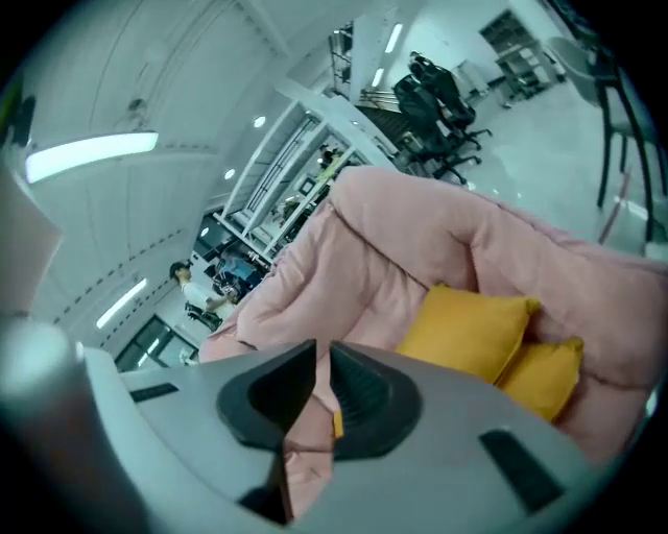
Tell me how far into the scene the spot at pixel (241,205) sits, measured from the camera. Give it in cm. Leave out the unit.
230.8

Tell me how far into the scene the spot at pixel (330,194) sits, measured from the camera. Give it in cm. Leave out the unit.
37.9

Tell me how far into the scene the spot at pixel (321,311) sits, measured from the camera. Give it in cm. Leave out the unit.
31.1

